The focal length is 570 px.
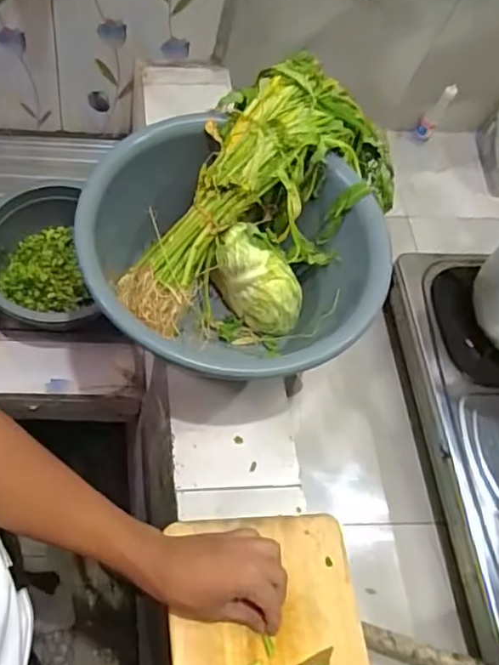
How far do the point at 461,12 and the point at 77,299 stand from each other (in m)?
0.898

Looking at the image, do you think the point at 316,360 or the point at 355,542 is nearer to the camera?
the point at 316,360

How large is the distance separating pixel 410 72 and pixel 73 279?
863 mm

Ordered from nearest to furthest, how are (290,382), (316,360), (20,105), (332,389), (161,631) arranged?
(316,360) → (290,382) → (20,105) → (332,389) → (161,631)

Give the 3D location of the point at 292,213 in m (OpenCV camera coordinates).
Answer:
(0.037, -0.129, 0.639)

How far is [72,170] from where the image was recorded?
94.4cm

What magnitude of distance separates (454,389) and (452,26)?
2.288 feet

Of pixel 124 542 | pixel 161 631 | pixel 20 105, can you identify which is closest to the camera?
pixel 124 542

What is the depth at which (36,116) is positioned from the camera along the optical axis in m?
0.928

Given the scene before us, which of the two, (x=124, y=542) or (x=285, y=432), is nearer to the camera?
(x=124, y=542)

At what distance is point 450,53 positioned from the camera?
1222 mm

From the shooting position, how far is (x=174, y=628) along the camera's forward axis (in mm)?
519

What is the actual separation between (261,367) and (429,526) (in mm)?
576

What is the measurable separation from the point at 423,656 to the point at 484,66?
1081 mm

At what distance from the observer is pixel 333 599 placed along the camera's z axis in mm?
569

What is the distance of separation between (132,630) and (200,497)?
0.828 meters

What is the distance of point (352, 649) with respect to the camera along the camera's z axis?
0.551 metres

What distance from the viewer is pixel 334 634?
0.554m

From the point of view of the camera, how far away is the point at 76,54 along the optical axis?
842mm

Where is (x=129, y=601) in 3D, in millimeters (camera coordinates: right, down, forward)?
(-283, 608, 1255)

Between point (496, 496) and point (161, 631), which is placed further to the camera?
point (161, 631)

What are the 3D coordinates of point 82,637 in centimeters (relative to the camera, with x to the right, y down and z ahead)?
(-38.0, 67.4, 120.8)

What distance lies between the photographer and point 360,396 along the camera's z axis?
1046 millimetres
